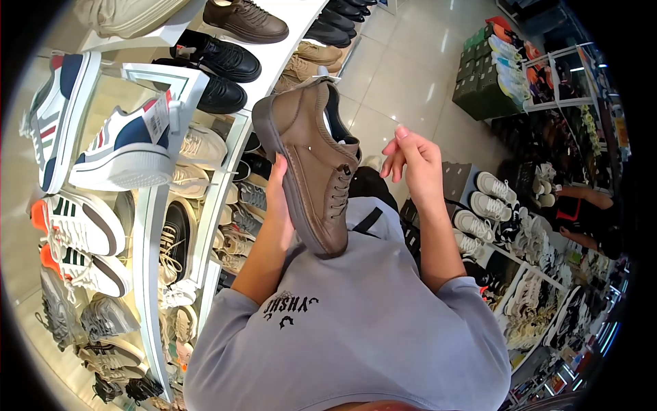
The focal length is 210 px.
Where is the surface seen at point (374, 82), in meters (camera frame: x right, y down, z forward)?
(0.412, -0.914, 1.268)

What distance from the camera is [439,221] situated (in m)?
0.26

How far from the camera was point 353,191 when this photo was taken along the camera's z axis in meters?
0.90

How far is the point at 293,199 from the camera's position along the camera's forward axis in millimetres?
306

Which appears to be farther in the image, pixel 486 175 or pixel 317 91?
pixel 486 175

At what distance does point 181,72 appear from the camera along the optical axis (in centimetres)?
22.2

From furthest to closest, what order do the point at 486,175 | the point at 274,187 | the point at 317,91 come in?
the point at 486,175 → the point at 274,187 → the point at 317,91

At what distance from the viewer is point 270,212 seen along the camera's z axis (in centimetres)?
31.6

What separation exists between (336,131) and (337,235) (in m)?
0.16

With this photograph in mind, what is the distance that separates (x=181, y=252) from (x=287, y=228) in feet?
1.41

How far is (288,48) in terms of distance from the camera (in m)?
0.47

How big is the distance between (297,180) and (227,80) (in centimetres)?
37.5

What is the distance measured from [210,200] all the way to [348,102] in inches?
46.39

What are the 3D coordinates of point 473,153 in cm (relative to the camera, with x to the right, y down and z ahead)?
(130.6, -47.1, 134.8)

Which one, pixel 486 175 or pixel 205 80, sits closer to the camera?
pixel 205 80

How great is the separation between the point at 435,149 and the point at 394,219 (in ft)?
1.14

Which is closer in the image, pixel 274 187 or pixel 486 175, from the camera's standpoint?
pixel 274 187

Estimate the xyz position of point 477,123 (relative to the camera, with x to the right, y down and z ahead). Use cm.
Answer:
(137.4, -73.8, 129.1)

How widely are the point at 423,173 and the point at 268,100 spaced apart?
0.728 feet

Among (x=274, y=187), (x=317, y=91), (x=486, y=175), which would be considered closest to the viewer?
(x=317, y=91)

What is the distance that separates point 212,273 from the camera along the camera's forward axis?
0.82m

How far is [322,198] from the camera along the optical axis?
0.942 feet

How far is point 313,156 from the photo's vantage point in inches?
10.41
